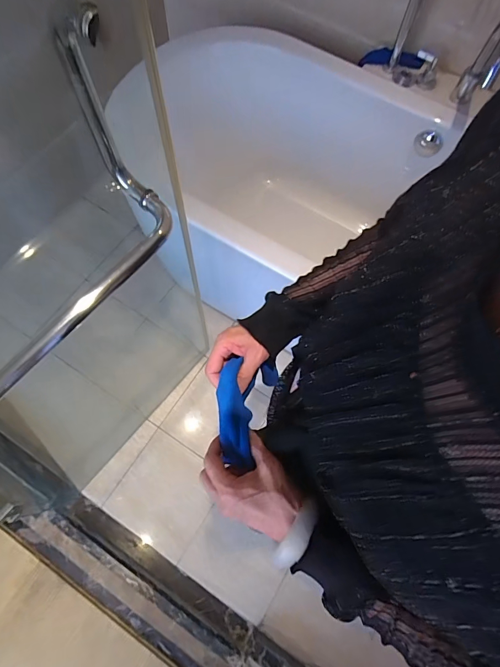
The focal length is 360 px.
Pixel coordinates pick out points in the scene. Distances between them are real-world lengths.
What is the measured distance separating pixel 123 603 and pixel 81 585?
0.463ft

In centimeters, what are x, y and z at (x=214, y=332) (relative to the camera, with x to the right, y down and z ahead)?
(-13.7, -0.5, 139.8)

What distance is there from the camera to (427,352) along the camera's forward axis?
0.644 feet

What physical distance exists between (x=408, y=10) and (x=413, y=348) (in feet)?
4.085

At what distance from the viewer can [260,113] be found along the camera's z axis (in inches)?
48.08

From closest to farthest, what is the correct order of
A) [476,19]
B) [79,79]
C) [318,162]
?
[79,79] → [476,19] → [318,162]

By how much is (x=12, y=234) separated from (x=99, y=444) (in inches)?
33.23

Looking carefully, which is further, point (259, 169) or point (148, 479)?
point (259, 169)

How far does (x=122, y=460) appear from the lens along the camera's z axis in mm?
1237

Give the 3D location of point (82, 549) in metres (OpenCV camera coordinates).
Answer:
(-0.517, 0.667, 1.122)

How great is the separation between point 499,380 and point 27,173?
1.582m

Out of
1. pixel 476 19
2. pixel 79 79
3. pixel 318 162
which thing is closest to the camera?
pixel 79 79

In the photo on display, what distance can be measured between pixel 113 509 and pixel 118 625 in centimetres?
31.6

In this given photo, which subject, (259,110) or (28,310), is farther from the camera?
(28,310)

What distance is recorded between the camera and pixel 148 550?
113.7 centimetres

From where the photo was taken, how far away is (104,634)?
108.2cm

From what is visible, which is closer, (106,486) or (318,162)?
(106,486)

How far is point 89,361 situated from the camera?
4.308 feet

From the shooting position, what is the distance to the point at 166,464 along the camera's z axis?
1219 mm

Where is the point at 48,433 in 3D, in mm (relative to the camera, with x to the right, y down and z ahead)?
(-712, 353, 1282)

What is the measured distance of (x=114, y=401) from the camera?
4.268 feet

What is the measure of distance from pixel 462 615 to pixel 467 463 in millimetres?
86

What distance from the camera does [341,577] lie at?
0.318 metres
